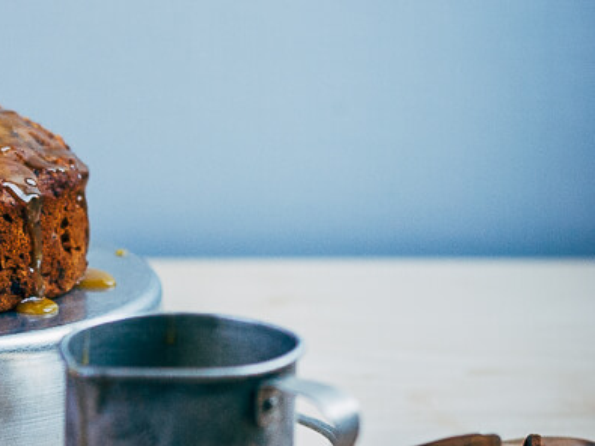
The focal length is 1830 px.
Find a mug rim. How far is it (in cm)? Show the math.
Position in the image: (184, 371)
Edge pixels: (61, 356), (302, 350)
Apparent size = sqrt((302 - 61)**2 + (356 - 350)**2) = 241 px
Actual size ~ 8.2 cm
Depth = focal length * actual size / apparent size = 1830 * 8.2 / 241 = 62.3 cm
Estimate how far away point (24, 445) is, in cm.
78.4
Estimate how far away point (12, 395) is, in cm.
77.4
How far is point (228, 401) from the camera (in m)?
0.62
